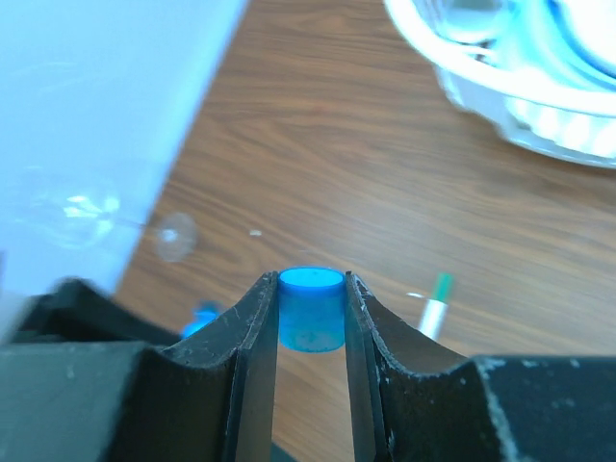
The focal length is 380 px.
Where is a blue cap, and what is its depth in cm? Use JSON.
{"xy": [311, 291], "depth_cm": 13.5}
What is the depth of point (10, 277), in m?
0.535
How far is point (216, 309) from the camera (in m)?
0.523
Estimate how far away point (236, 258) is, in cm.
53.2
